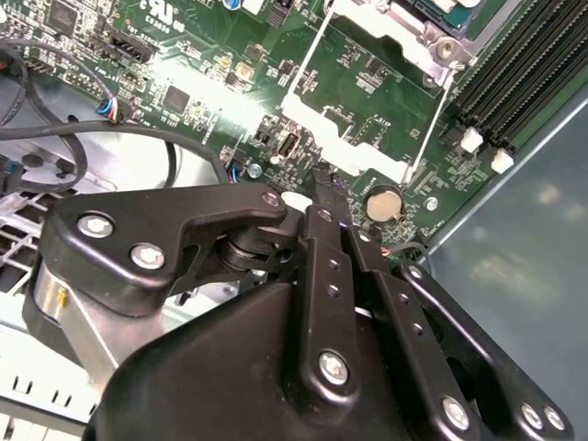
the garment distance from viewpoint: Not in frame
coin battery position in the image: [383, 205]
